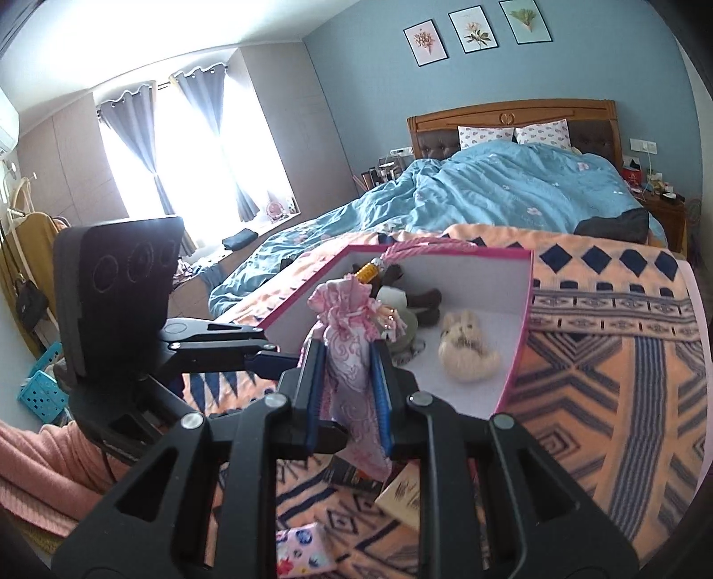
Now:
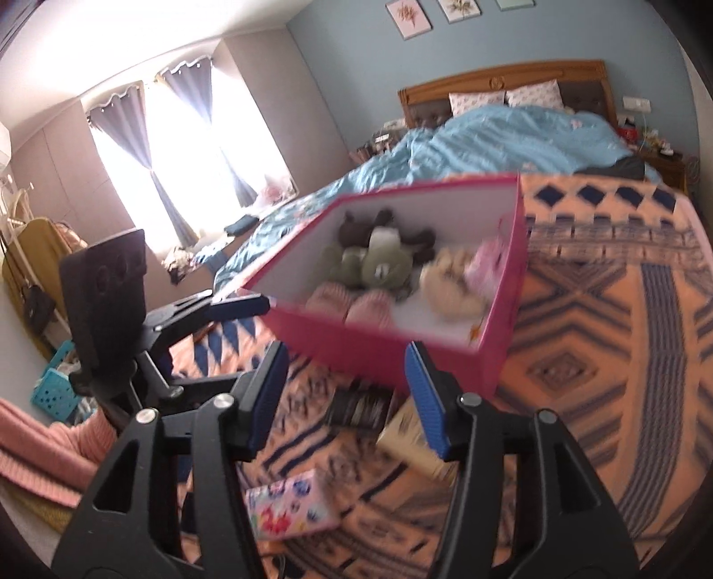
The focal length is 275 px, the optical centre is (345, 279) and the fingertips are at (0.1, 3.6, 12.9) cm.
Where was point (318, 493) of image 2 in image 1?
[318, 543]
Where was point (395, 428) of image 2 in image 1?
[392, 492]
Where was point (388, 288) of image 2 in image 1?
[393, 350]
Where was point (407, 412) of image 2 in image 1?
[404, 480]
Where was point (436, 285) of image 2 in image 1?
[450, 356]
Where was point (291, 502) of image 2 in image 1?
[293, 549]
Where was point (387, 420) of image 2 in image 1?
[385, 484]
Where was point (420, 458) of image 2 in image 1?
[412, 518]
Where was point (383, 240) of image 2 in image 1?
[390, 297]
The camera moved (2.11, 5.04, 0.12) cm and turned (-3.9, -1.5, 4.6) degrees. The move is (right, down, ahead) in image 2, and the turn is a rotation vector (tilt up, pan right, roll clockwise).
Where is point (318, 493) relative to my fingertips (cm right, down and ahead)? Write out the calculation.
In image 1: (318, 543)
Lens distortion: too large to triangulate
Depth by eye ≈ 16.5 cm
Right of the camera ≈ -2.2 cm
Down from the camera ≈ 16.8 cm
Offset = (right, down, depth) − fingertips = (-2.2, 16.8, 16.5) − (0.1, 3.6, 12.9) = (-2.3, 13.2, 3.6) cm
Between the fingers? no
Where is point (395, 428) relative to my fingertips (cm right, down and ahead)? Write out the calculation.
In image 1: (392, 492)
Lens distortion: too large to triangulate
Depth by eye ≈ 19.4 cm
Right of the camera ≈ 4.0 cm
Down from the camera ≈ 12.0 cm
Offset = (right, down, depth) − fingertips = (4.0, 12.0, 19.4) − (0.1, 3.6, 12.9) = (3.9, 8.4, 6.5) cm
Between the fingers? no
